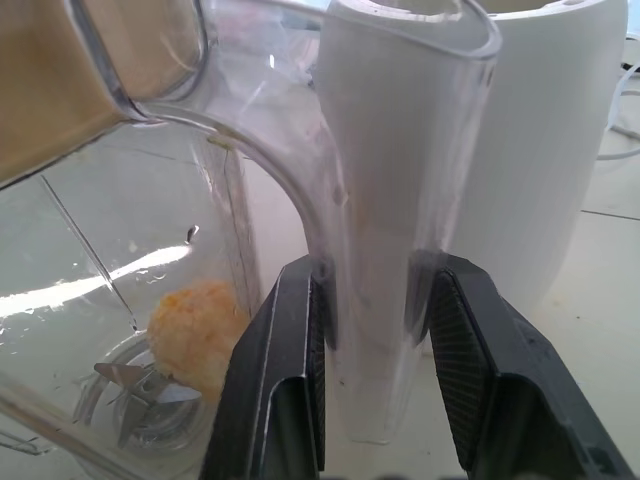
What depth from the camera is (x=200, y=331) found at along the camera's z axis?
0.487 ft

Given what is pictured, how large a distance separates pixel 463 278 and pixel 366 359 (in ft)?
0.100

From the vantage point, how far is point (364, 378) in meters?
0.095

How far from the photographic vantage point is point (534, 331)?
64 millimetres

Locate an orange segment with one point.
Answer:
(196,330)

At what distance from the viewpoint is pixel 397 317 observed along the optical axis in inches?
3.30

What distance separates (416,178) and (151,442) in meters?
0.136

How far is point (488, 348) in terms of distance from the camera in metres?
0.061

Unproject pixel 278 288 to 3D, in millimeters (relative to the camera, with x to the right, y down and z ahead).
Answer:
(-7, 9, 73)

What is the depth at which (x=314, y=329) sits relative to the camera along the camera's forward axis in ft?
0.217

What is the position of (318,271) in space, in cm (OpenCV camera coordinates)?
(0.1, 0.6, 8.0)

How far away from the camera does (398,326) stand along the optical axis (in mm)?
85

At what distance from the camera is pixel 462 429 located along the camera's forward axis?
0.223ft

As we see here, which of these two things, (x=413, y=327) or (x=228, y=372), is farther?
(x=413, y=327)
